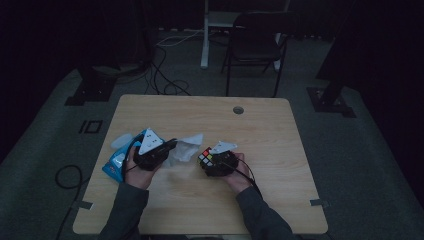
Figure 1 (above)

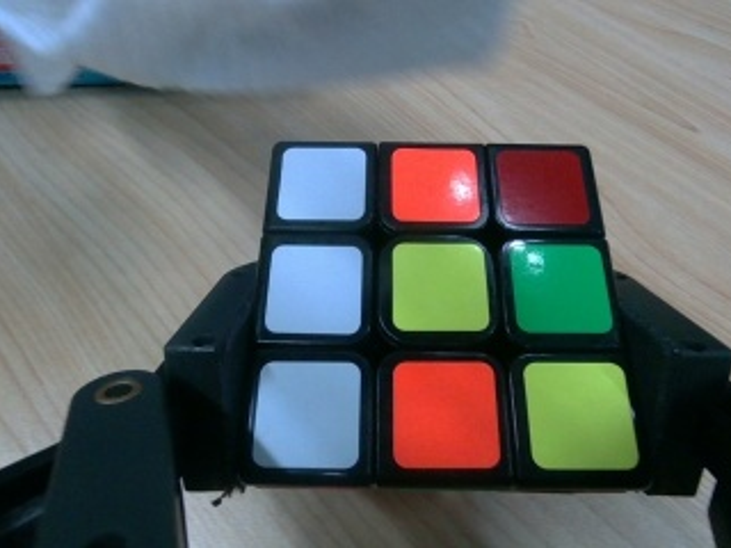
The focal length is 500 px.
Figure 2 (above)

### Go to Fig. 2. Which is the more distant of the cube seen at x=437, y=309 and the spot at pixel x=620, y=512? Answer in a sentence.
The spot at pixel x=620, y=512 is the farther one.

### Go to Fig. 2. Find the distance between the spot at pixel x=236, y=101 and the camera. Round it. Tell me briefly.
9 inches.

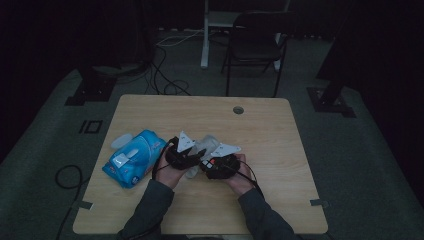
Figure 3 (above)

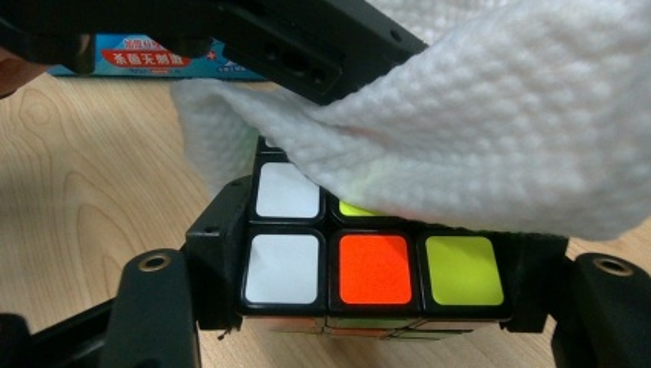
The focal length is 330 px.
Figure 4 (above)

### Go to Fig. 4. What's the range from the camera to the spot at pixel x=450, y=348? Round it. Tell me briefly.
6 inches.

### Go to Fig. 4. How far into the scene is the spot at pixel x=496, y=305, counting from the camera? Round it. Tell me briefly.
About 3 inches.

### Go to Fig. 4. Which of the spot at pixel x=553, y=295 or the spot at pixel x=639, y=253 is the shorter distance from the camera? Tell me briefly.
The spot at pixel x=553, y=295.

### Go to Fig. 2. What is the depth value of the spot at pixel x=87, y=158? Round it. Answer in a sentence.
That's 8 inches.

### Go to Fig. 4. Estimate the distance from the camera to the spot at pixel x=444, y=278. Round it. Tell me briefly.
Roughly 3 inches.

